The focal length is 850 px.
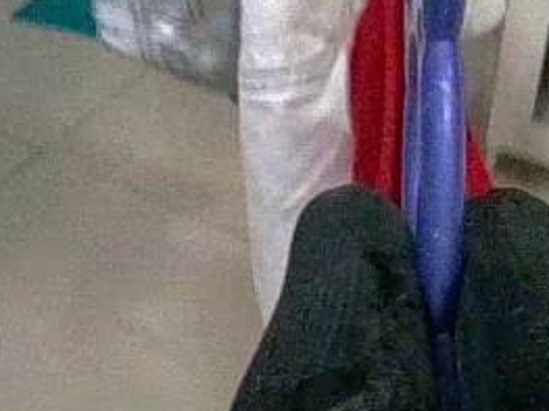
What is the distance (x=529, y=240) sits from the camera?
0.080 meters

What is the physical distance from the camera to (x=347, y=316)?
0.229 ft

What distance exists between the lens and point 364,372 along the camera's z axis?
64 millimetres

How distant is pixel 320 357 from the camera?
0.219 ft

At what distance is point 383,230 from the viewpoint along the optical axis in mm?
81

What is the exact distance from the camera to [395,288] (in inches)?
2.89

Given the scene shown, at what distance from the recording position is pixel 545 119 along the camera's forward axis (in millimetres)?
1215

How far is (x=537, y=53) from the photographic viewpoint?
1109 mm
